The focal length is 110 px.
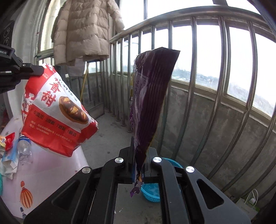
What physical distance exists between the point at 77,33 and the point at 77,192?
1.034 m

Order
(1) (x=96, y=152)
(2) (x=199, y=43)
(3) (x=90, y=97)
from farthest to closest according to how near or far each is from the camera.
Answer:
(3) (x=90, y=97) → (1) (x=96, y=152) → (2) (x=199, y=43)

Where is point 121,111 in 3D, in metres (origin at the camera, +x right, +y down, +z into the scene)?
(-0.172, -0.026, 1.235)

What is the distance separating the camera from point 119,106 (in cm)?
132.3

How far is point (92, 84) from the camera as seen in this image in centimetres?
167.3

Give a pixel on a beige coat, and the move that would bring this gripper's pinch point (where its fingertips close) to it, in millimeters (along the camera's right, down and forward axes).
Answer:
(82, 31), offset (-456, -735, 474)

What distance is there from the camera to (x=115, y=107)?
145.1cm

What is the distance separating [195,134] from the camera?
0.636 metres

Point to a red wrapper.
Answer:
(10,140)

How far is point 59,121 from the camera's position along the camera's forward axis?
0.371 feet

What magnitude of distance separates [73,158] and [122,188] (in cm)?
51.0

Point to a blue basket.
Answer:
[151, 189]

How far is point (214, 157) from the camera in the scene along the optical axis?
52.1cm

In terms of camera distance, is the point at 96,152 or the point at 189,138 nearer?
the point at 189,138

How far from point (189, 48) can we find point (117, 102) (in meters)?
1.044

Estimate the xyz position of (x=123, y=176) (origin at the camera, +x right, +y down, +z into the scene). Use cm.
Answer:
(-0.9, 4.4, 6.5)

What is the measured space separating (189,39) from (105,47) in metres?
0.748

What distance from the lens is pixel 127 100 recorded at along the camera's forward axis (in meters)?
1.129

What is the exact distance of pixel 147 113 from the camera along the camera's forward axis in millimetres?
62

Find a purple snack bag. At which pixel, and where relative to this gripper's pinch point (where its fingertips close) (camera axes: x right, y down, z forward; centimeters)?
(150, 96), offset (0.6, -4.6, -7.1)

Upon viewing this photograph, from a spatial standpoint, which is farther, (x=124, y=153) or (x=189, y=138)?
(x=189, y=138)
